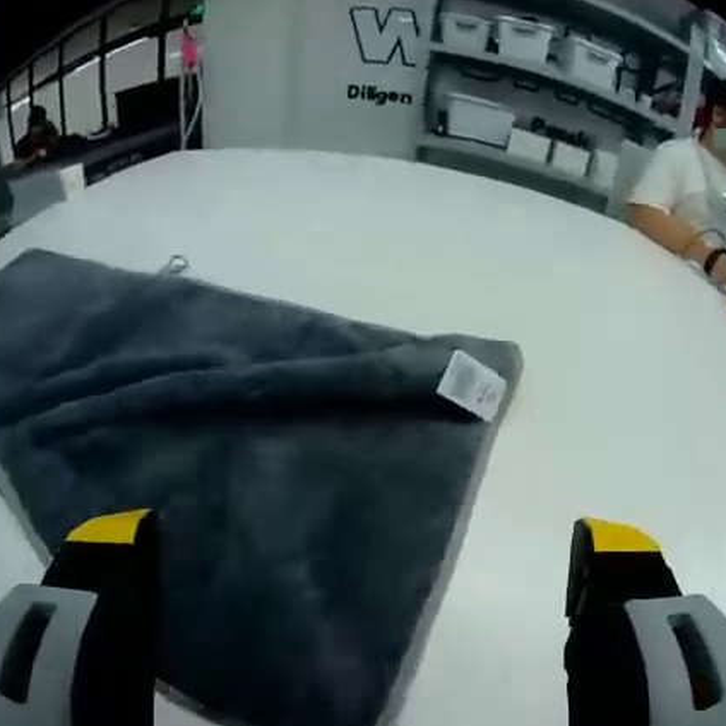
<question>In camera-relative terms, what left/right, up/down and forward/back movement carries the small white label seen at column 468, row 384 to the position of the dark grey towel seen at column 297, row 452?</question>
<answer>Left 108 mm, down 38 mm and back 25 mm</answer>
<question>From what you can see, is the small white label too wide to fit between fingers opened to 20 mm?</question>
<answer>Yes</answer>
